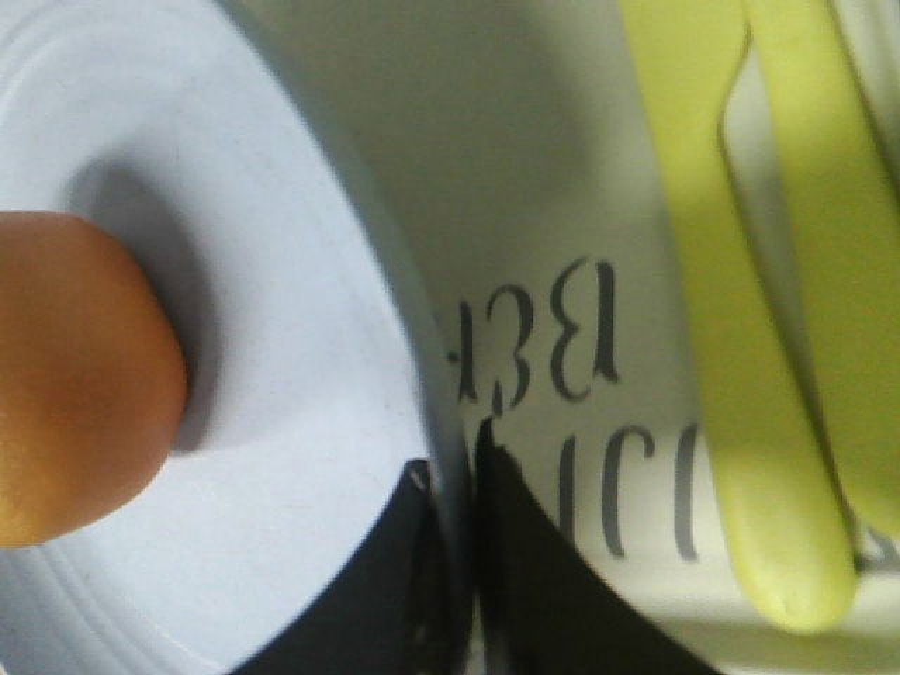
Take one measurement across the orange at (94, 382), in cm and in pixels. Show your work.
Physical size: about 6.6 cm
Endpoints: (94, 225), (94, 521)
Apparent size = 521 - 225 = 296 px
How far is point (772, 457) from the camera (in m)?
0.132
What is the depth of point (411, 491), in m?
0.099
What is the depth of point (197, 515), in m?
0.171
